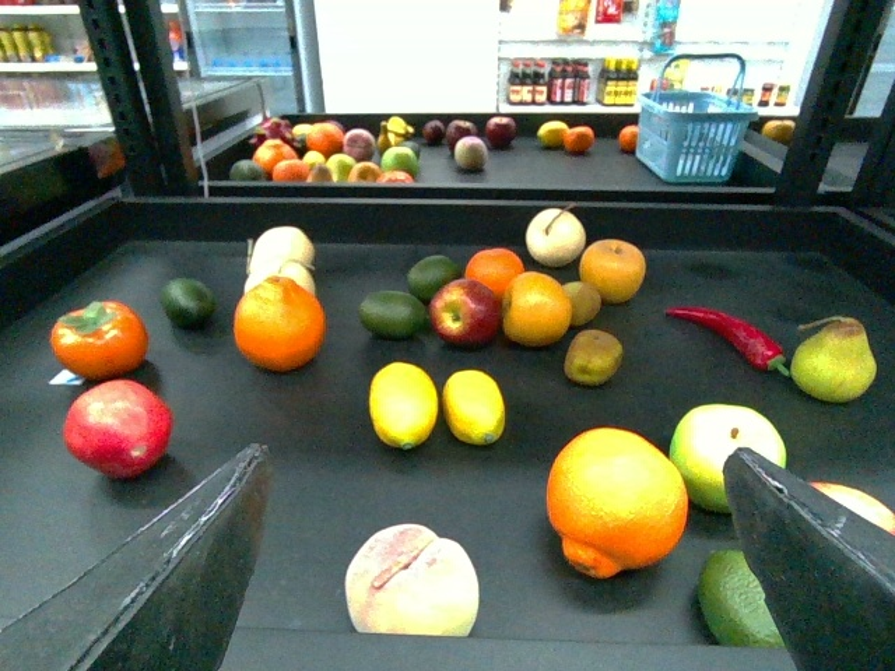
- Can you tell how far the pear is from the camera (inches)? Return JSON.
- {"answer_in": 22.3}
- narrower than 6.8 in, the pomegranate? Return JSON.
- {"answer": true}
- Does the knobbed orange have a width larger than 6 in? Return JSON.
- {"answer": false}
- Of the two, the dark shelf tier and the knobbed orange, which is closest to the camera? Return JSON.
- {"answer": "knobbed orange"}
- Could you work out the distance between the dark shelf tier @ [309, 421] and the pear @ [835, 361] (inches)? Return JSON.
- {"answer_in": 21.2}
- Between the pomegranate and the red chilli, which is nearer the lens? Return JSON.
- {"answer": "pomegranate"}
